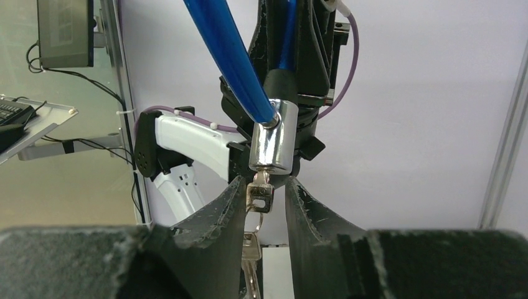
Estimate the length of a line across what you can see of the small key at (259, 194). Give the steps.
Actual size ≈ 2.1 cm
Edges: (258, 211), (262, 171)
Size in the image = sqrt((262 - 258)^2 + (211 - 171)^2) = 40 px
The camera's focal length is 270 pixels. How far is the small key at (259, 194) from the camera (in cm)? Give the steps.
Depth = focal length * actual size / size in the image = 270 * 2.1 / 40 = 14.2 cm
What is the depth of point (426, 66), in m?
0.672
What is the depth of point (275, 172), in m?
0.143
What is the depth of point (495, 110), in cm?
71.0
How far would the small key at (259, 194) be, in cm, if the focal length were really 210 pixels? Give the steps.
Depth = focal length * actual size / size in the image = 210 * 2.1 / 40 = 11.0 cm
